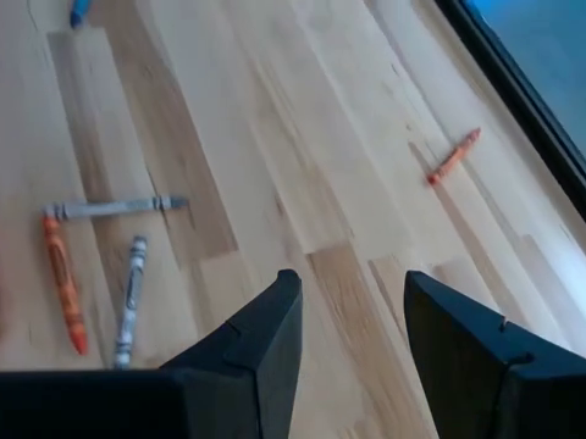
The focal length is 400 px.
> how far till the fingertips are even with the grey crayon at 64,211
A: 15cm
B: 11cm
A: 15cm
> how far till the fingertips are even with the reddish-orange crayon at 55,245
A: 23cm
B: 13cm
B: 13cm
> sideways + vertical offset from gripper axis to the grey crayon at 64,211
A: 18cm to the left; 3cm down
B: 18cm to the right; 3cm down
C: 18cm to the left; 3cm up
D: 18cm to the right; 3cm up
A: 18cm to the left; 3cm down
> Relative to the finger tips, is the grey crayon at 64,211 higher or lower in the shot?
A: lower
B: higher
B: higher
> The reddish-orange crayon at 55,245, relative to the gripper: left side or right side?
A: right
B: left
B: left
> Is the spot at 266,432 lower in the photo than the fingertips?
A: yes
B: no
A: yes
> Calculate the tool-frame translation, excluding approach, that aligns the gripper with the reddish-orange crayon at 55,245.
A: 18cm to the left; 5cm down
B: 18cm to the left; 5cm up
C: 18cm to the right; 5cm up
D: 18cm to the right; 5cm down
A: 18cm to the left; 5cm down
